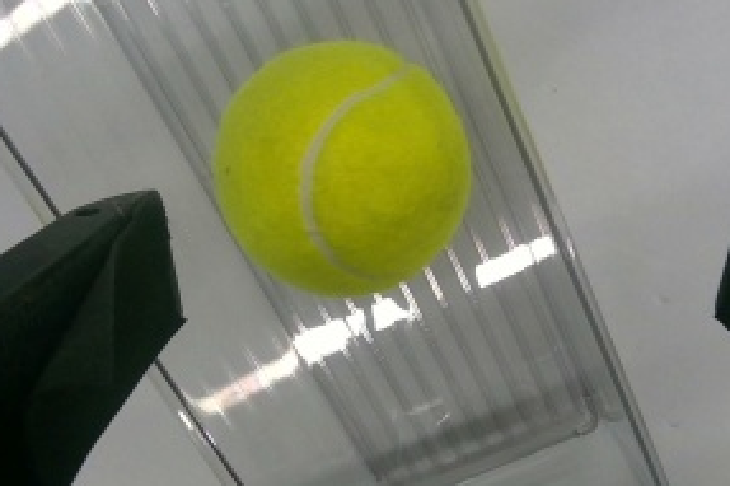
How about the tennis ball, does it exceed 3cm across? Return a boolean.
True
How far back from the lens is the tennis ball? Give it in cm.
12
